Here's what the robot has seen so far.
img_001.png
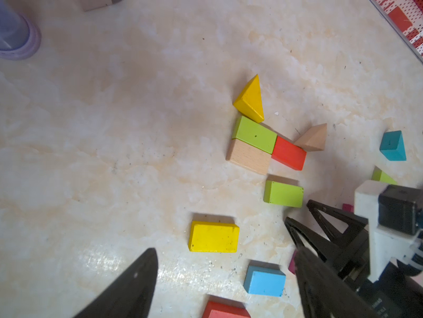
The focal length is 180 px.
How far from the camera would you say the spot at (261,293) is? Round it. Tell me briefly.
Around 9 inches.

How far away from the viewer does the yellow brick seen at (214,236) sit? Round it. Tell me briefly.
Close to 9 inches.

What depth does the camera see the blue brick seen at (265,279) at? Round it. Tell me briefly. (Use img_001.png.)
Maybe 9 inches.

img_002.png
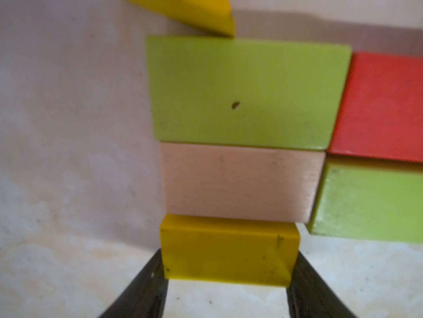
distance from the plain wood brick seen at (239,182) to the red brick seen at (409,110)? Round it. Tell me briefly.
approx 2 inches

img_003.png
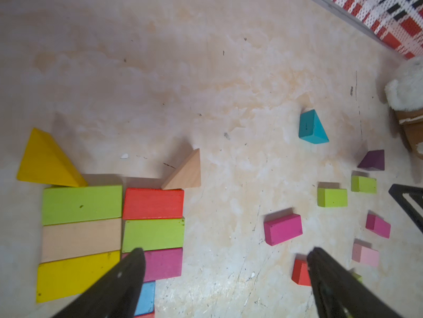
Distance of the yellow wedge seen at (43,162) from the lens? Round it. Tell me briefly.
Around 6 inches.

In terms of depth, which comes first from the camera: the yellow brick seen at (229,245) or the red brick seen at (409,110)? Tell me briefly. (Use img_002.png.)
Looks like the red brick.

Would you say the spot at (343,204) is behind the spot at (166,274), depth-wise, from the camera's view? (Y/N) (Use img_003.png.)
Y

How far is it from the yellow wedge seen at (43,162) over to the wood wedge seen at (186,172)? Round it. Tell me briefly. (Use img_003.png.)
roughly 5 inches

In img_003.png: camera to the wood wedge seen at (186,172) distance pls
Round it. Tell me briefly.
The camera is 8 inches from the wood wedge seen at (186,172).

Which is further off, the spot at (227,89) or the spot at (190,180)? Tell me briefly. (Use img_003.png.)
The spot at (227,89) is further away.

